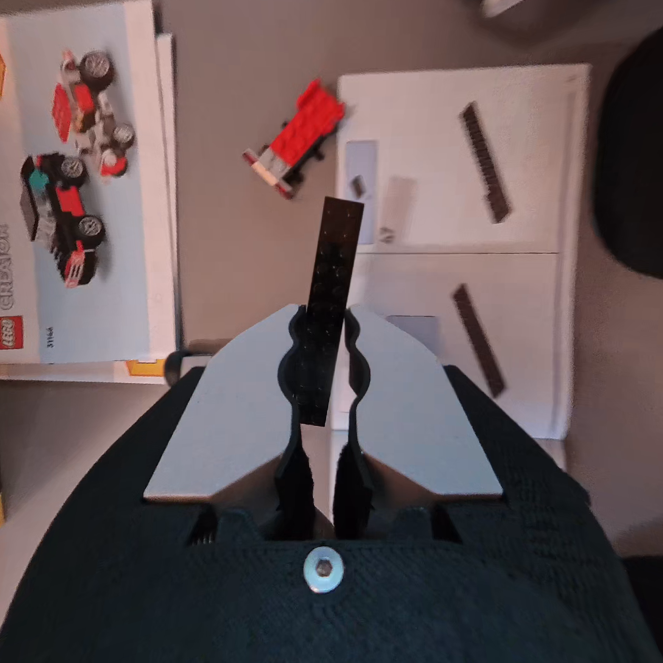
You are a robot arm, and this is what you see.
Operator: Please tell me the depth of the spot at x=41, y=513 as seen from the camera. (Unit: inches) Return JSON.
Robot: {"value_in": 8.5}
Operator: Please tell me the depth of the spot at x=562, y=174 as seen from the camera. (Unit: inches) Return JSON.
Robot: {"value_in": 7.1}
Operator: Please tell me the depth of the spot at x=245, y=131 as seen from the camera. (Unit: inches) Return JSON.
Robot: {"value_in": 7.6}
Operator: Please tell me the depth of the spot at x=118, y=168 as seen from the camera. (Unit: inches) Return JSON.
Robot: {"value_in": 7.7}
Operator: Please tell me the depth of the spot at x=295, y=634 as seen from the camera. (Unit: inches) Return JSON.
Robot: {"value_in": 1.7}
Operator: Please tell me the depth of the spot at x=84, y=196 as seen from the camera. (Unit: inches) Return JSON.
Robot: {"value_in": 7.9}
